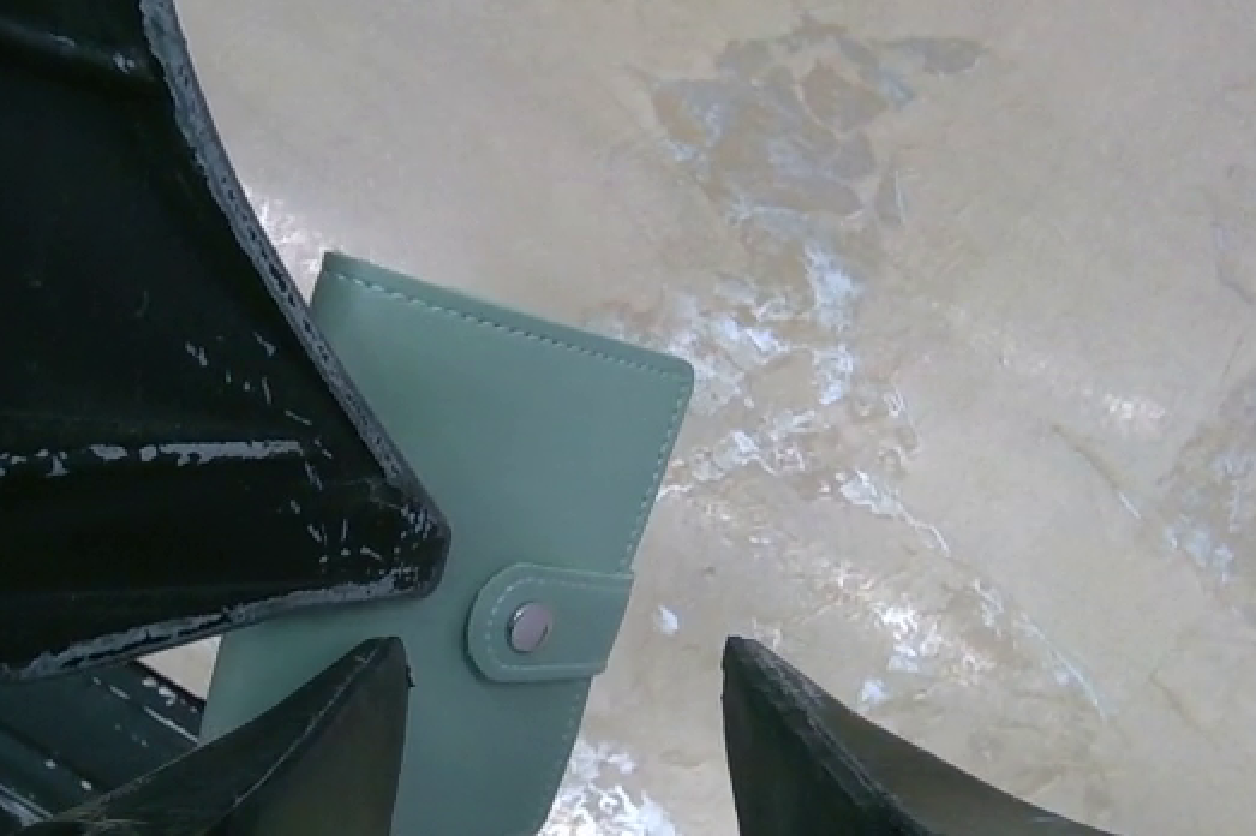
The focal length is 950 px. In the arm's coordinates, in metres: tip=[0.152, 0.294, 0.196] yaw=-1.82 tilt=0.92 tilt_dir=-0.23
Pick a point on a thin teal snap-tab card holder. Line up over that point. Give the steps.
Thin teal snap-tab card holder: at (539, 426)
Going straight down, the gripper lands at: (567, 650)
Gap right in the image ≈ -0.005 m
Gap up in the image ≈ 0.039 m
Image right, in the arm's axes = (cos(yaw), sin(yaw)) = (cos(-1.82), sin(-1.82)) = (-0.247, -0.969)
Image up, in the arm's axes = (-sin(yaw), cos(yaw)) = (0.969, -0.247)
Move = gap right × image right + gap up × image up = -0.005 × (-0.247, -0.969) + 0.039 × (0.969, -0.247) = (0.039, -0.005) m
Goal = tip + move = (0.152, 0.294) + (0.039, -0.005) = (0.191, 0.289) m
Length of the move = √(0.039² + (-0.005)²) = 0.039 m
Lined up before the move (within 0.02 m)? 0.039 ≥ 0.02, so no
